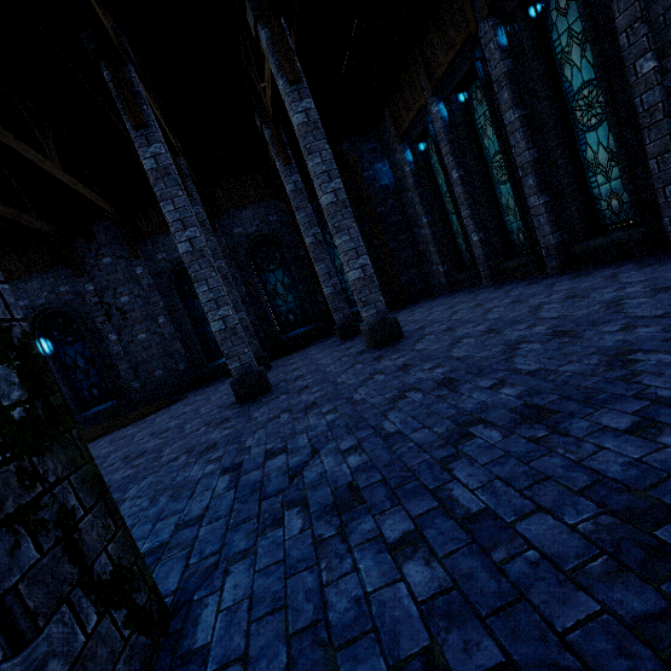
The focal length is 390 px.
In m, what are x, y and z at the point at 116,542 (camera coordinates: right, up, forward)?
(-1.06, -1.01, 1.87)

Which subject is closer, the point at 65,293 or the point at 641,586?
the point at 641,586

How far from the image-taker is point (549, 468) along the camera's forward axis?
2.08m

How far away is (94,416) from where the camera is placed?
1445 cm

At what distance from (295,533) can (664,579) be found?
185 centimetres

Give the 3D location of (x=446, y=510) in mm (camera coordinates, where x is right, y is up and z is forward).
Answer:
(614, -965, 2057)

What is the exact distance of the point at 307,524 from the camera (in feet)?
8.10

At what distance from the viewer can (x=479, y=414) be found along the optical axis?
3.12 meters

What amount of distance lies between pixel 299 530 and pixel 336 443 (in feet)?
4.28

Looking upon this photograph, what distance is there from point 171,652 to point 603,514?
2107 millimetres

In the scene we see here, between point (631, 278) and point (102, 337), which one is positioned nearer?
point (631, 278)

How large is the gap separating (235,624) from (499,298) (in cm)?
855

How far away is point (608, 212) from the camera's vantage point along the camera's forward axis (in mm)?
7831

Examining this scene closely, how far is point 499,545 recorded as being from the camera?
5.48 feet

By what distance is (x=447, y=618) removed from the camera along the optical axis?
1.42 meters

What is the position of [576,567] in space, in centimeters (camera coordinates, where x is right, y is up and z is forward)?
(93, -90, 142)

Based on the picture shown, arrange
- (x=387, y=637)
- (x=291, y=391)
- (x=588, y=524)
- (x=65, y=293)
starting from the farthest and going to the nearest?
(x=65, y=293) > (x=291, y=391) > (x=588, y=524) > (x=387, y=637)

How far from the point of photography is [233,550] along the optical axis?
249cm

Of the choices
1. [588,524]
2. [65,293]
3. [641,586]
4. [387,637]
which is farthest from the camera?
[65,293]

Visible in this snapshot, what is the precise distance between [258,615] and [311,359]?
29.2 feet

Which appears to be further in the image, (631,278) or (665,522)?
(631,278)

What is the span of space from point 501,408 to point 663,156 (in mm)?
5908

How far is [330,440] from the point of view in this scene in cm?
383
